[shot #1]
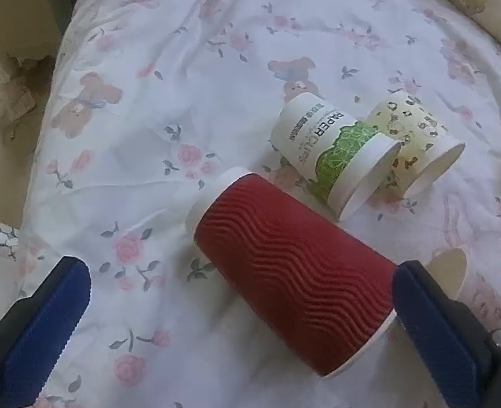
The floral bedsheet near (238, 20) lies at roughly 34.2 centimetres from the camera.
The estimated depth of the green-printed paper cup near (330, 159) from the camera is 23.5 centimetres.
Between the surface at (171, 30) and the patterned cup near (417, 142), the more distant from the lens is the surface at (171, 30).
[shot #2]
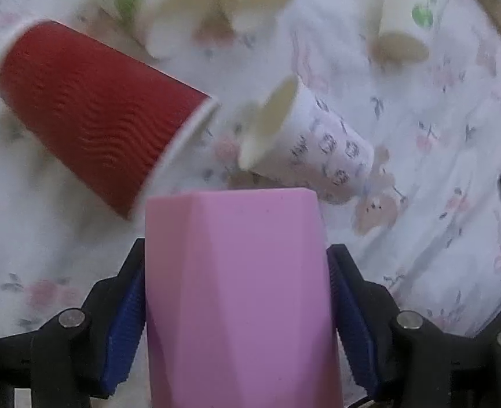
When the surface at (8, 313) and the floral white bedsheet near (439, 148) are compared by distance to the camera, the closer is the surface at (8, 313).
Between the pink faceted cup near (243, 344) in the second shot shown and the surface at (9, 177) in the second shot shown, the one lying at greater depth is the surface at (9, 177) in the second shot shown.
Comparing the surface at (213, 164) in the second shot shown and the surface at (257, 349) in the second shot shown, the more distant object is the surface at (213, 164) in the second shot shown.
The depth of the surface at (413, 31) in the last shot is 26.3 centimetres.
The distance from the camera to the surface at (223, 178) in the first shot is 21.6 centimetres.
